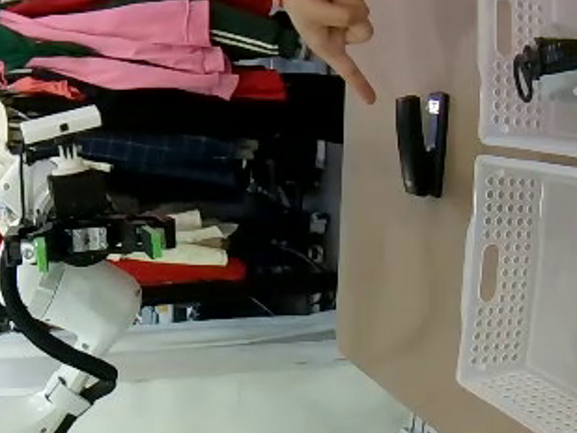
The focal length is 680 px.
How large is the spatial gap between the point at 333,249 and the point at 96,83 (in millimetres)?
1683

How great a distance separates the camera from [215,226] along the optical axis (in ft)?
6.90

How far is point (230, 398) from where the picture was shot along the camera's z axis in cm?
197.9

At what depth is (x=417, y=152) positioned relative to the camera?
760 millimetres

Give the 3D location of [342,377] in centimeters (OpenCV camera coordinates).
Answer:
(17.8, 50.6, 210.3)

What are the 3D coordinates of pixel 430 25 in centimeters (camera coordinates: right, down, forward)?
(17.3, -23.0, 78.4)

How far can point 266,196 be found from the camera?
3.27 metres

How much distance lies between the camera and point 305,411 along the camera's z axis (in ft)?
6.80

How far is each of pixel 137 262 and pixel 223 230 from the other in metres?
0.29

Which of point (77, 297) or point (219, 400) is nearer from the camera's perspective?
point (77, 297)

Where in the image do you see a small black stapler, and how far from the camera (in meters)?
(421, 142), 0.763 meters

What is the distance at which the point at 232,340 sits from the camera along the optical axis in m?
2.27

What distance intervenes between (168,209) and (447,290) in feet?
4.44

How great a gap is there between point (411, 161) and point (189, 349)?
154.1cm

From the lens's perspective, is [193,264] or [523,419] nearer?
[523,419]

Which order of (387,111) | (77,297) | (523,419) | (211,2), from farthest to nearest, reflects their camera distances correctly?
(211,2) → (387,111) → (77,297) → (523,419)

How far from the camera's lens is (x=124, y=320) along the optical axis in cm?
76.1

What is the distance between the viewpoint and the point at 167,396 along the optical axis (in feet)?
6.27
